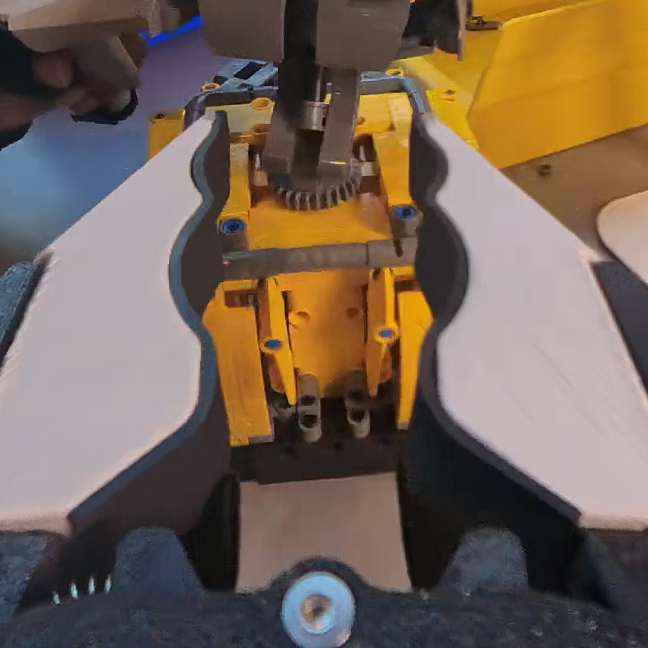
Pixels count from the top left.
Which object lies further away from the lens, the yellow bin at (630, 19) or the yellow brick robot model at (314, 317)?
The yellow bin
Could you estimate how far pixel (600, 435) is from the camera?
3 inches
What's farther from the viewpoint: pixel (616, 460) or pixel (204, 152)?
Pixel (204, 152)
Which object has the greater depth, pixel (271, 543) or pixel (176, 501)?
Pixel (271, 543)
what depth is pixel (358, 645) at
2 inches
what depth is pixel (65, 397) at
3 inches
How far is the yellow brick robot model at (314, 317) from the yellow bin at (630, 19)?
10 inches
